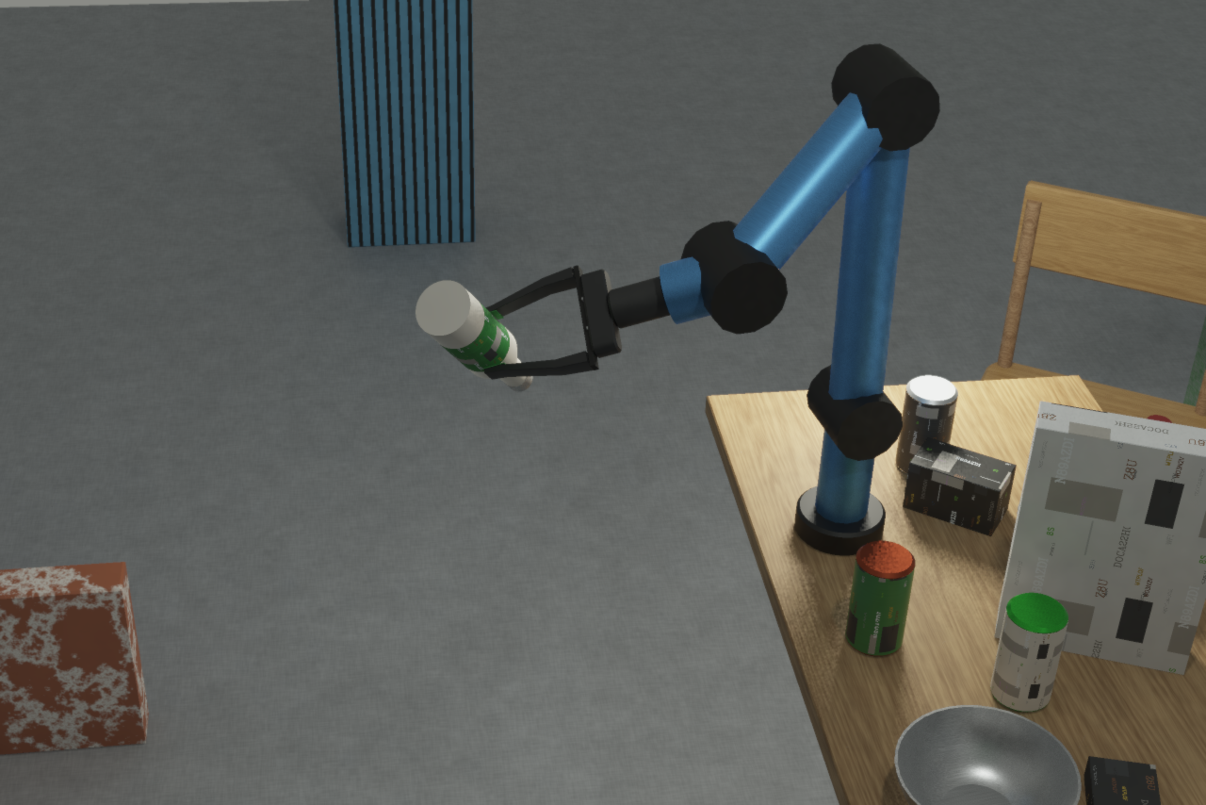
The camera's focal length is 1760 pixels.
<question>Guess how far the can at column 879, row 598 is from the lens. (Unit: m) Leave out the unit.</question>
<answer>1.95</answer>
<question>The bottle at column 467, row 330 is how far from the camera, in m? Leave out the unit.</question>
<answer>1.78</answer>
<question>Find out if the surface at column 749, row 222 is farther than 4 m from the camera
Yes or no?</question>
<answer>no</answer>
